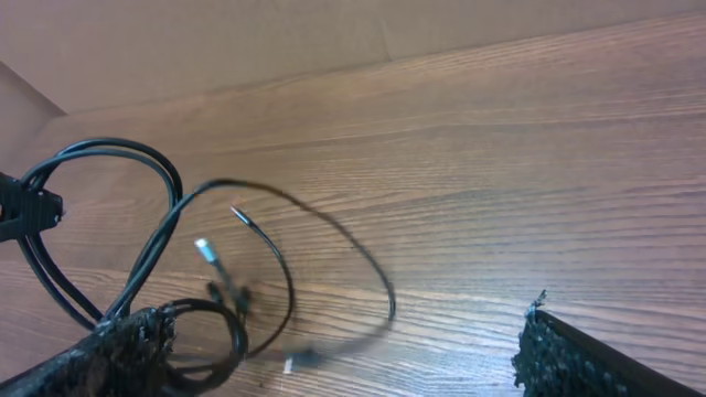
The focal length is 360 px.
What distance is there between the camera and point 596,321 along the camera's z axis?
0.969 ft

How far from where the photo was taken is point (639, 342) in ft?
0.916

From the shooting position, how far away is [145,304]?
0.458m

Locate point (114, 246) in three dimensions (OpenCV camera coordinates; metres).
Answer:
(-0.358, 0.075, 0.540)

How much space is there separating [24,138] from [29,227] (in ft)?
2.988

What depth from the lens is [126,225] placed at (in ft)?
1.832

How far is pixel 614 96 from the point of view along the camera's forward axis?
0.408 meters

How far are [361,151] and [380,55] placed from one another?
191mm

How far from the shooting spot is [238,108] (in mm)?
636

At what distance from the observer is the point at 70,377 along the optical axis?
6.1cm

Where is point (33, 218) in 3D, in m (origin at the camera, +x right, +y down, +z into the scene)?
(-0.166, 0.012, 0.186)

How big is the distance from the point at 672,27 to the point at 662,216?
0.276 meters

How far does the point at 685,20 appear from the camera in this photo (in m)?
0.435

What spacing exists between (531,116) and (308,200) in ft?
0.961

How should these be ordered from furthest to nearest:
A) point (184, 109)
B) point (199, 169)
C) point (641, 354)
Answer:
point (184, 109), point (199, 169), point (641, 354)

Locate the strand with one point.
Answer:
[344, 231]

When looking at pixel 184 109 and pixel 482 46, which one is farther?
pixel 184 109

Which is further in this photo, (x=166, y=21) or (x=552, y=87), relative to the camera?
(x=166, y=21)
